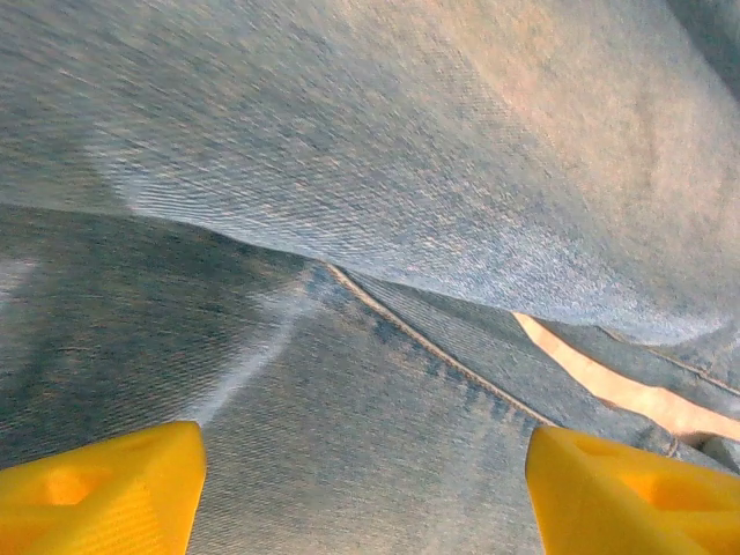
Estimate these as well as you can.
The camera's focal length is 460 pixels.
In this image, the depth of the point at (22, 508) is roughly 60 mm.
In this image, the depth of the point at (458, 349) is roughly 182 mm.
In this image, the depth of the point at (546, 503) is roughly 86 mm.
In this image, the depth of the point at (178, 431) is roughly 84 mm.
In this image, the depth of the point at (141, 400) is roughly 130 mm.
